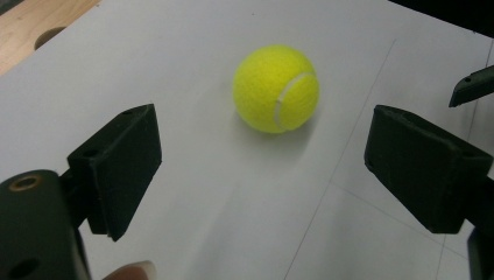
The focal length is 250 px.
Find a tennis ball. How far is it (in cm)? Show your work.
Location: (275, 79)
Endpoints: (276, 46), (276, 132)
Size in the image = 132 - 46 = 86 px
True size ≈ 6.1 cm
Depth = focal length × true size / size in the image = 250 × 6.1 / 86 = 17.7 cm
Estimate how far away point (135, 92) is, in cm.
23.0
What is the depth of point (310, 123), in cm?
22.6
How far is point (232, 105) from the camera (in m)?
0.230
